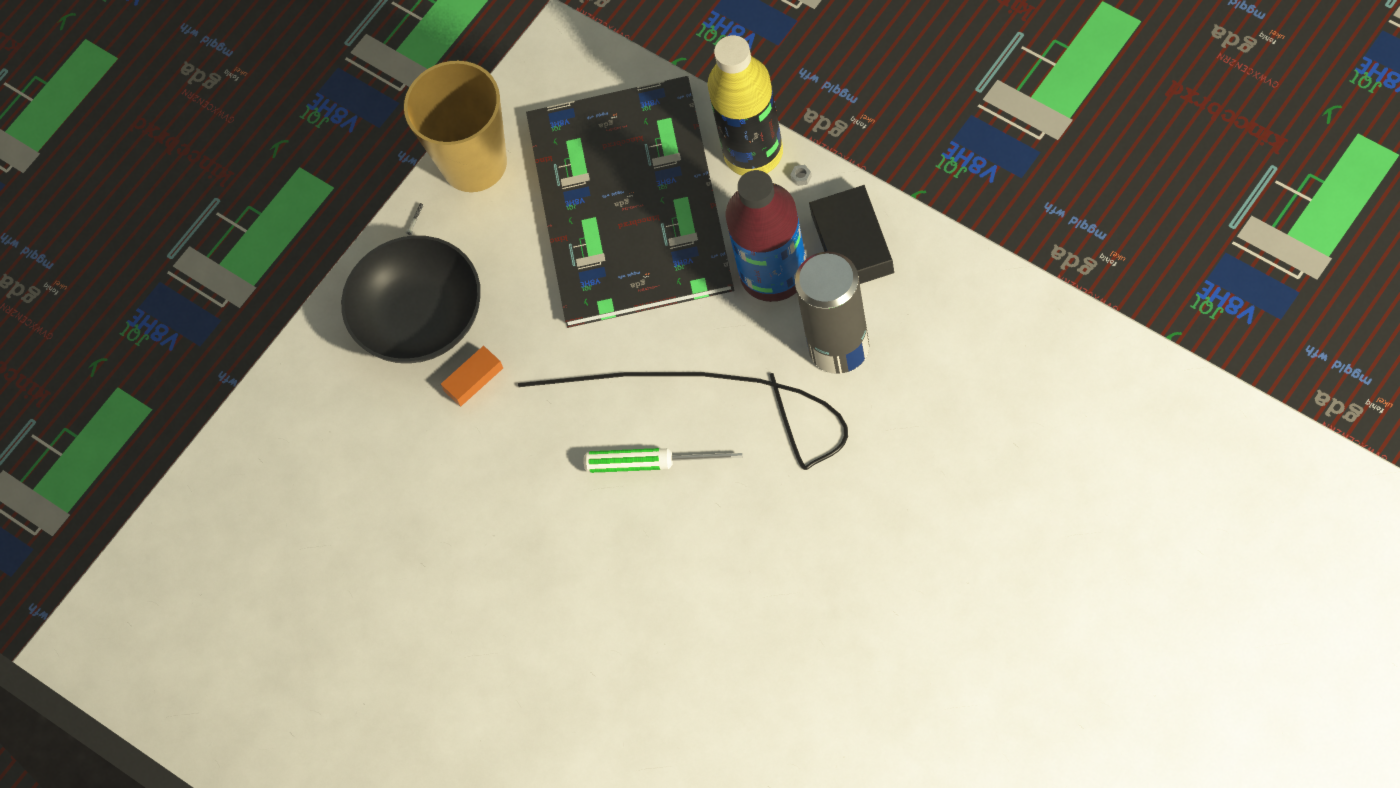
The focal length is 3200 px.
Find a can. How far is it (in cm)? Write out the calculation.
Location: (832, 312)
Edges: (802, 319), (862, 306)
Span in the image = √((862 - 802)² + (319 - 306)²) = 61 px
Physical span ≈ 5.2 cm
Depth = focal length × physical span / span in the image = 3200 × 5.2 / 61 = 272.8 cm
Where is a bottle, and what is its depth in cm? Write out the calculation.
Location: (765, 237)
Edges: (731, 242), (799, 229)
Span in the image = √((799 - 731)² + (242 - 229)²) = 69 px
Physical span ≈ 5.9 cm
Depth = focal length × physical span / span in the image = 3200 × 5.9 / 69 = 273.6 cm
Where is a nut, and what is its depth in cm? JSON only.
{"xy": [801, 170], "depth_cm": 286.1}
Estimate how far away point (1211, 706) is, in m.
2.603
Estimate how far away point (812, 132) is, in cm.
357.8
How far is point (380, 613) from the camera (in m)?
2.728
